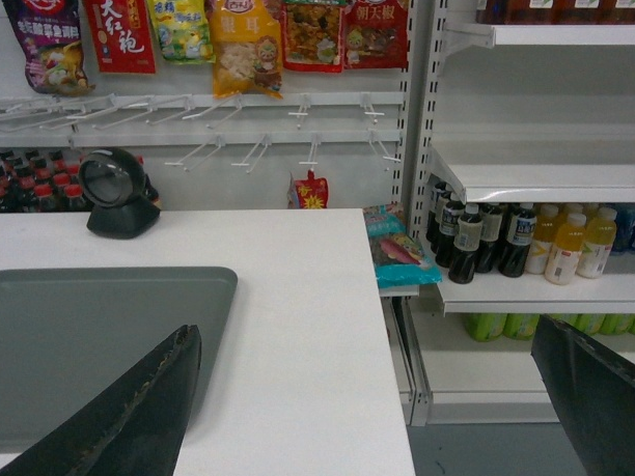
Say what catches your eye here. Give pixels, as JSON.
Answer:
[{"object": "shelf", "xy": [528, 176]}]

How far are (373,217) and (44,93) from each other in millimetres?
873

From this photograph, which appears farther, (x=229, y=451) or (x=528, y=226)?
(x=528, y=226)

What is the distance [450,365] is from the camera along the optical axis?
1095 millimetres

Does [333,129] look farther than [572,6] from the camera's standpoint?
Yes

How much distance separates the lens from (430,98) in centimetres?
104.7

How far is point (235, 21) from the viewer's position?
91.8 centimetres

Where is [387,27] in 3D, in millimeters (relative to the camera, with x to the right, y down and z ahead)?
(156, -471, 926)

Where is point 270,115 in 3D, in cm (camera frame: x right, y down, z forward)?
(-12.1, -31.3, 106.6)

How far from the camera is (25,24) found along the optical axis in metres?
0.933

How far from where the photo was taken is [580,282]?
100.3 centimetres

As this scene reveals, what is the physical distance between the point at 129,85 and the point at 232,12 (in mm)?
322

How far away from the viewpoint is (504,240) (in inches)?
39.53

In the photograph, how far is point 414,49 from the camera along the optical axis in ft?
3.306

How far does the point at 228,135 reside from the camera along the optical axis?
3.567 ft

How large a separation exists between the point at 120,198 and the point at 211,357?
33.0cm

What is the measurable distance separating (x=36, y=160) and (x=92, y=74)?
0.258m
